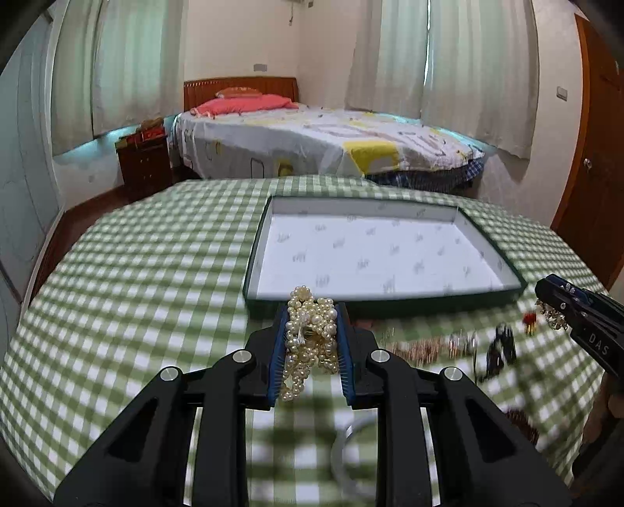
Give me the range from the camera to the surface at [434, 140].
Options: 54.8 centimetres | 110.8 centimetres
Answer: 110.8 centimetres
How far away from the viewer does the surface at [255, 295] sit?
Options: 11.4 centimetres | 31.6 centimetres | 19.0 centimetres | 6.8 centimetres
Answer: 19.0 centimetres
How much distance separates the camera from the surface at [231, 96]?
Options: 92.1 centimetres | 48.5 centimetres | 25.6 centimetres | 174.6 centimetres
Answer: 174.6 centimetres
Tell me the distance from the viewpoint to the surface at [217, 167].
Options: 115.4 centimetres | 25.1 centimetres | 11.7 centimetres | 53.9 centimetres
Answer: 115.4 centimetres
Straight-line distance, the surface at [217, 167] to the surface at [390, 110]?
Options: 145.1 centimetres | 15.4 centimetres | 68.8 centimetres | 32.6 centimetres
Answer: 145.1 centimetres
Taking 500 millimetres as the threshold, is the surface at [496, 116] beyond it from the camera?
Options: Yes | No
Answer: Yes
